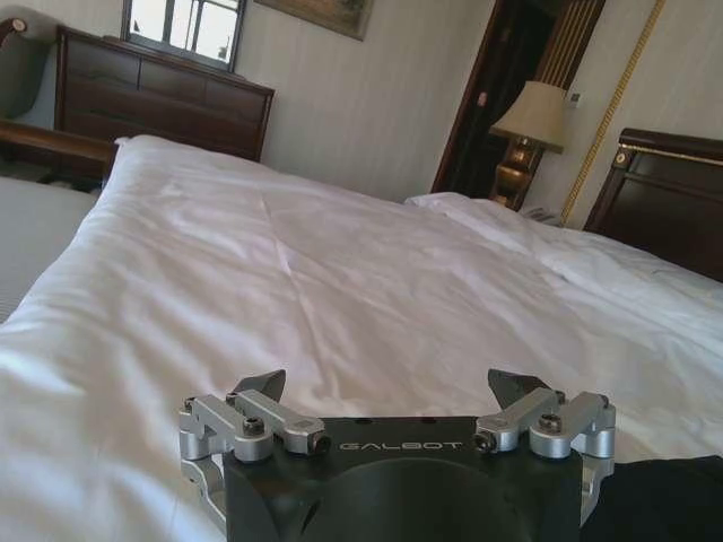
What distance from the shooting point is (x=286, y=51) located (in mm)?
3155

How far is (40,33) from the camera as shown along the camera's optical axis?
2.200 m

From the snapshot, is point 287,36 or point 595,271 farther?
point 287,36

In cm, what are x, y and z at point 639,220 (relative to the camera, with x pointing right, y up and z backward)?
(129.8, 26.7, -209.0)

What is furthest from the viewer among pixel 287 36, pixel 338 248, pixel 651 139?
pixel 287 36

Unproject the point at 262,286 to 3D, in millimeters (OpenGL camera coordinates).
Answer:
(-138, -12, -602)

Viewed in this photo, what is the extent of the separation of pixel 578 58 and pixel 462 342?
266.1 cm

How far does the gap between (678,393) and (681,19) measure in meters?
2.171

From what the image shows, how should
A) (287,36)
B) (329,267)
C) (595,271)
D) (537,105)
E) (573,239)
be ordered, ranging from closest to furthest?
(329,267)
(595,271)
(573,239)
(537,105)
(287,36)

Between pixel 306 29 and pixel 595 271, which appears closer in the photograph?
pixel 595 271

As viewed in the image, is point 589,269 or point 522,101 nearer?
point 589,269

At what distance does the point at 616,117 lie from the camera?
231.8cm

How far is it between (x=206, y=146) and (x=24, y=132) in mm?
1597

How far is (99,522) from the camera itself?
0.248 metres

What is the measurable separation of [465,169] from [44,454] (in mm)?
3841

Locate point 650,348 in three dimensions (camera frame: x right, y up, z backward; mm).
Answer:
(559, -140, -868)

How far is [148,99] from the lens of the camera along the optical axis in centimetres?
257.9

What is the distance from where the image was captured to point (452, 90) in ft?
12.028

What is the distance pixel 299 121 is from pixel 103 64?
1.334 meters

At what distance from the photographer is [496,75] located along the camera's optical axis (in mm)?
3548

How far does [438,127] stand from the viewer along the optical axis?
3.747 meters

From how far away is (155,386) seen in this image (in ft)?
1.212

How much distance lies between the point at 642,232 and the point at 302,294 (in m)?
2.031
